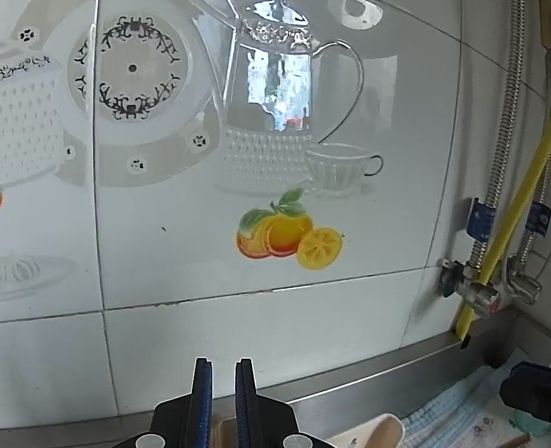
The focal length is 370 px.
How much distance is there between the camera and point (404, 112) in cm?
31.1

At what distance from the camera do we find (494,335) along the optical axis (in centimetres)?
52.5

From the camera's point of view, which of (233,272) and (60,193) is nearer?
(60,193)

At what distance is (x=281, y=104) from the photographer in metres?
0.25

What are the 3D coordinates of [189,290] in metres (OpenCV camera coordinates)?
(-0.063, 0.048, 0.266)

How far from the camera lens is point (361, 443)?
27.3 centimetres

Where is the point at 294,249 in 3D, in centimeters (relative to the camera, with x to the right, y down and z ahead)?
(1.5, 2.0, 29.9)

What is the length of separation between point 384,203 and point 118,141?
9.08 inches

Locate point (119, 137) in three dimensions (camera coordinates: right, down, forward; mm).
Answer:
(-93, -55, 210)

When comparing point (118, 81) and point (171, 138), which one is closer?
point (118, 81)

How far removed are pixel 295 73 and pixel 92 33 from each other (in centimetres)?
13.8

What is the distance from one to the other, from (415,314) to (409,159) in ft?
0.63

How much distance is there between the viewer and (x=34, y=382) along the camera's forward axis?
0.733 ft

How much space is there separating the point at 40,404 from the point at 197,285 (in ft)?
0.55

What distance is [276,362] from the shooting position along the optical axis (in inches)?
13.09

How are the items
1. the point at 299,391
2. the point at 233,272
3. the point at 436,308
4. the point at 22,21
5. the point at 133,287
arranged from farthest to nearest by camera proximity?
the point at 436,308 > the point at 299,391 > the point at 233,272 > the point at 133,287 > the point at 22,21

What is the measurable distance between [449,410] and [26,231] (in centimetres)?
56.9

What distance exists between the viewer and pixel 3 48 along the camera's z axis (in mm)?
156

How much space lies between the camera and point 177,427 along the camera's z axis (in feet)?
0.26

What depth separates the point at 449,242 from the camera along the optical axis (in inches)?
15.88

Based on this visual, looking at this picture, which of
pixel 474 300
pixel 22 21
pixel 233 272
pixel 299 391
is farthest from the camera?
pixel 474 300

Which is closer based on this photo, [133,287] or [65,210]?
[65,210]

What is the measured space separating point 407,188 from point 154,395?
0.29 metres
